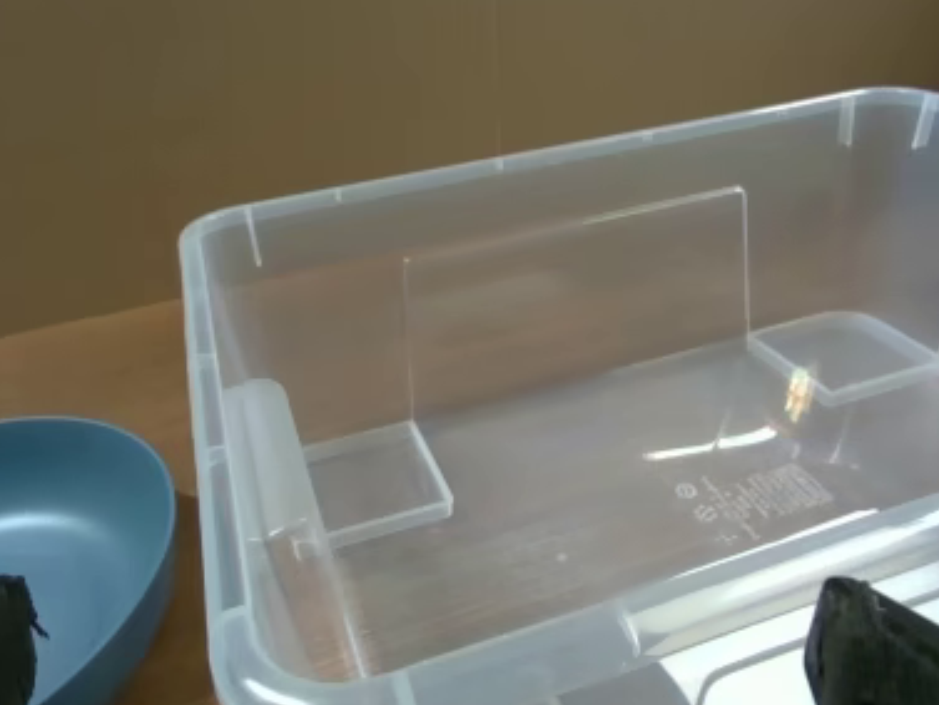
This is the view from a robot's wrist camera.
On the image's horizontal axis, does the container at (626, 379) fall left or right of the blue bowl at (33, 499)? Answer in JSON.
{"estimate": "right"}
Answer down or up: on screen, which way is the container at (626, 379) from the blue bowl at (33, 499)? Answer in JSON.
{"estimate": "up"}
